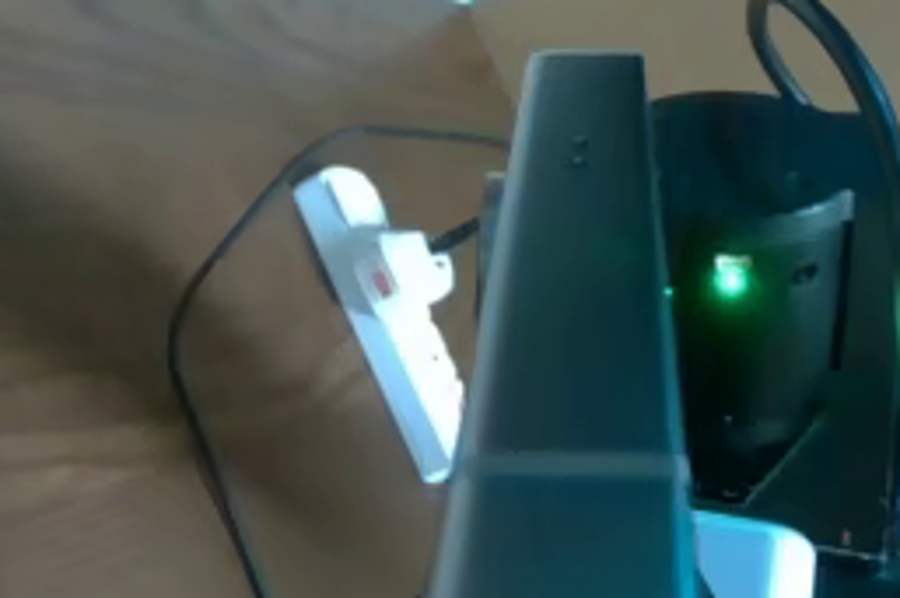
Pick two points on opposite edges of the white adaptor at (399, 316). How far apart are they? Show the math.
Real size ≈ 6.3 cm
Edge pixels: (358, 336), (450, 293)
Size in pixels = sqrt((450 - 358)^2 + (336 - 293)^2) = 102 px
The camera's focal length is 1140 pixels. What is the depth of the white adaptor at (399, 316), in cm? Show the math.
Depth = focal length * real size / size in pixels = 1140 * 6.3 / 102 = 70.4 cm
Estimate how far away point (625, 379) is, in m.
0.079
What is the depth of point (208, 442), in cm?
55.2
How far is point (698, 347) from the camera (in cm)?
22.4
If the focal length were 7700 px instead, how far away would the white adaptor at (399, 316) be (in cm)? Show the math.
Depth = focal length * real size / size in pixels = 7700 * 6.3 / 102 = 475.6 cm
